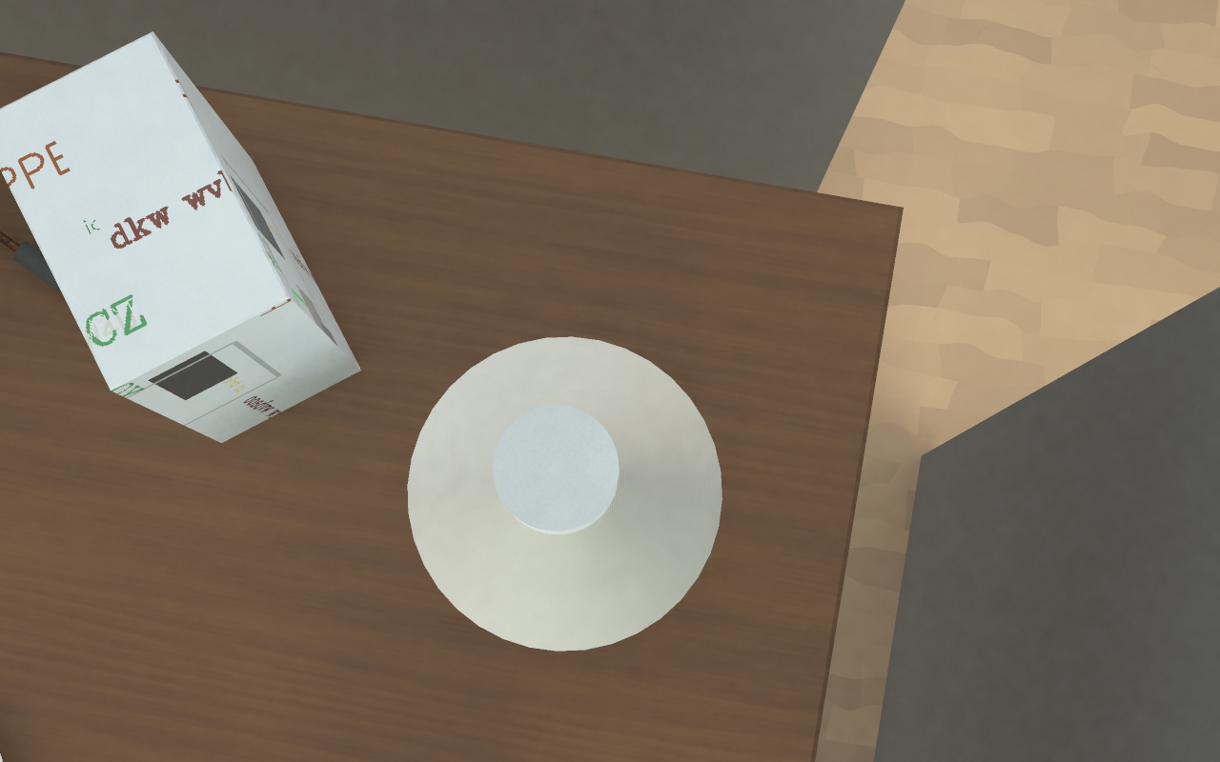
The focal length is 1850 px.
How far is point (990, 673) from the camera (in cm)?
120.4
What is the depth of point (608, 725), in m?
0.737
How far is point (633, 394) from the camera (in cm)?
49.6
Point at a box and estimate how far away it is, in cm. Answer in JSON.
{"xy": [169, 245], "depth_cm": 59.2}
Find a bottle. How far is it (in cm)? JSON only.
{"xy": [564, 493], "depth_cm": 43.8}
